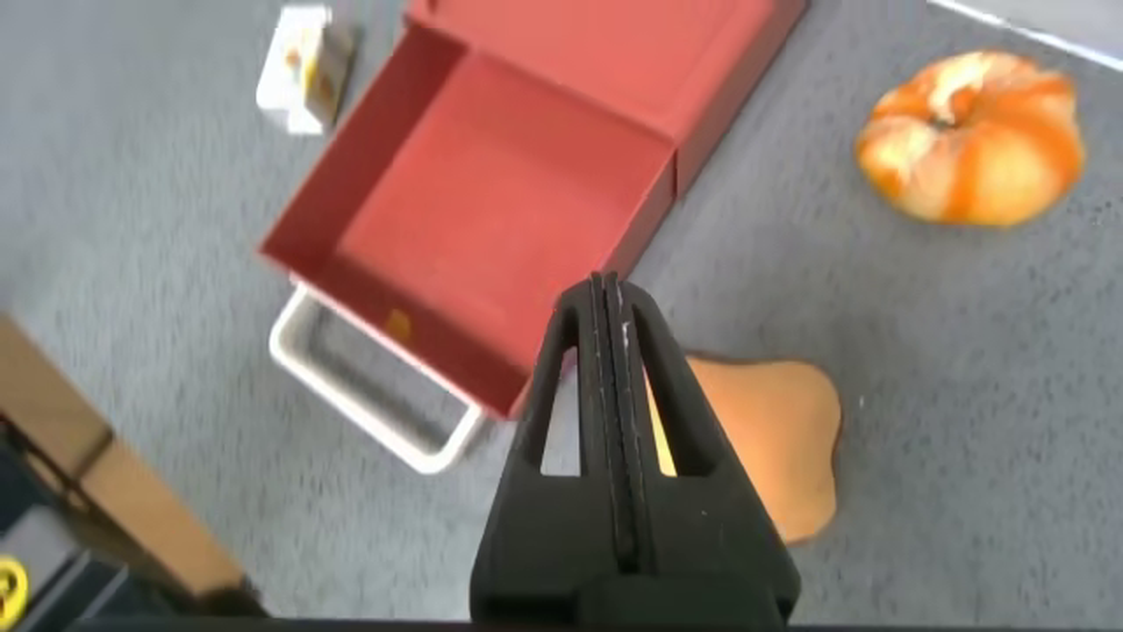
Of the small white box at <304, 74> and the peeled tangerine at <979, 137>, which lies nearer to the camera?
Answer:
the peeled tangerine
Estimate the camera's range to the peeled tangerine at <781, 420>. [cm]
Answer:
29.8 centimetres
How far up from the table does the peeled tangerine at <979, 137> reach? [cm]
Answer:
4.7 centimetres
